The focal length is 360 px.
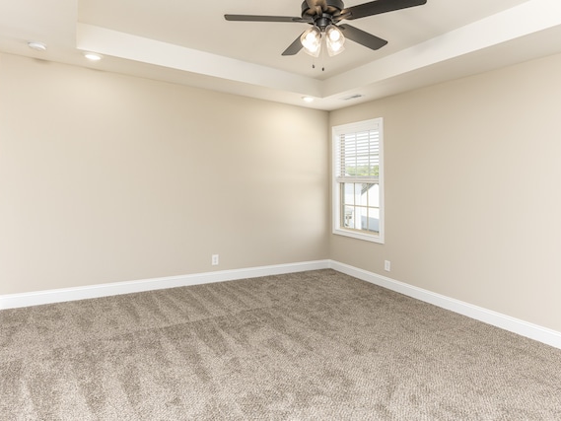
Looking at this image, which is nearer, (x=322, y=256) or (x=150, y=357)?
(x=150, y=357)

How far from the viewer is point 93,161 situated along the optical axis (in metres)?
3.96

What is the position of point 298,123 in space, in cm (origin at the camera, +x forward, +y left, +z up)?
(530, -26, 126)

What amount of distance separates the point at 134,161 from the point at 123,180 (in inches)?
10.0

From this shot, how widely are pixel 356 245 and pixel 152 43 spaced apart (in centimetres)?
348

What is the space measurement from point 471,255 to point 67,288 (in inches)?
164

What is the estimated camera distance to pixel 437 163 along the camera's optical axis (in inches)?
154

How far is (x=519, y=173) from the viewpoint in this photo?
3.17 m

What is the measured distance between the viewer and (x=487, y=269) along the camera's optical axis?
3440 millimetres

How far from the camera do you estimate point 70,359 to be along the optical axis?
8.62ft

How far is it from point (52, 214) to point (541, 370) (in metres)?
4.48

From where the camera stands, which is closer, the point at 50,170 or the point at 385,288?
the point at 50,170

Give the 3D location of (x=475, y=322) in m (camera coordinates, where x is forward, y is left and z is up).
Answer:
(3.39, -1.85, -1.06)

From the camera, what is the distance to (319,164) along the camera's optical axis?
5.53m

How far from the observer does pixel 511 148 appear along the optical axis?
3.22 meters

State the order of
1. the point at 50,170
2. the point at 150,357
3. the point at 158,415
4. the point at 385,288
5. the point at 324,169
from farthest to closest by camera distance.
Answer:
the point at 324,169, the point at 385,288, the point at 50,170, the point at 150,357, the point at 158,415

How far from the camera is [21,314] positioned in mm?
3491

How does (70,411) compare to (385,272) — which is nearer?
(70,411)

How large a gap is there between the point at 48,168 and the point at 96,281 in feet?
4.19

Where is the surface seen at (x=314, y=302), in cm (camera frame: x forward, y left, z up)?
(396, -37, -100)

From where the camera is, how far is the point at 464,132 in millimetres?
3614

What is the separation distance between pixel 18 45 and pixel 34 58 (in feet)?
1.14

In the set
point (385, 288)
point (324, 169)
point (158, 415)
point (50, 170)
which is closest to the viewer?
point (158, 415)
